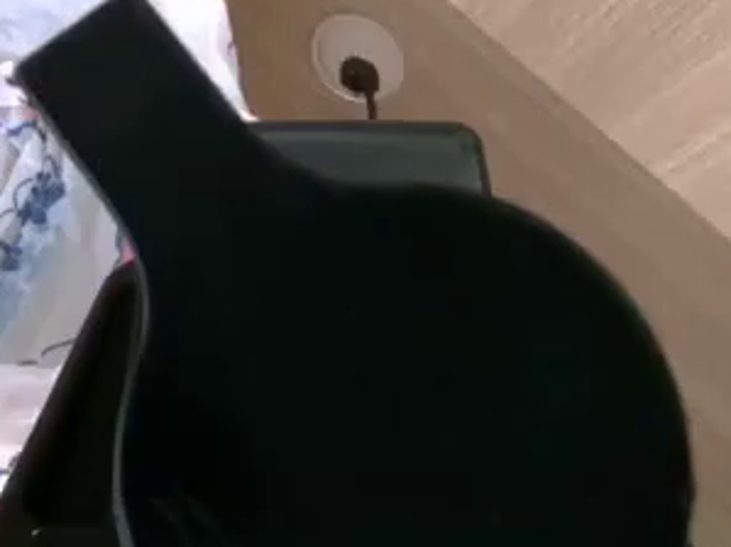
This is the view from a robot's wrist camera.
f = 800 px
> What's the camera depth reading for pixel (602, 150)?
A) 4.322 metres B) 2.137 metres C) 1.057 metres D) 0.523 metres
D
> depth from camera for pixel (712, 291)
A) 0.277 metres B) 0.991 metres C) 0.524 metres D) 1.875 metres
C
> Which one is closer up, pixel (607, 145) or pixel (13, 211)?
A) pixel (607, 145) B) pixel (13, 211)
B
> From this vantage point, how far off is pixel (722, 536)?
A) 0.468 metres B) 0.220 metres C) 0.103 metres
A
> Is pixel (675, 326) more distant from the camera than 0.3 metres?
A) Yes B) No
A
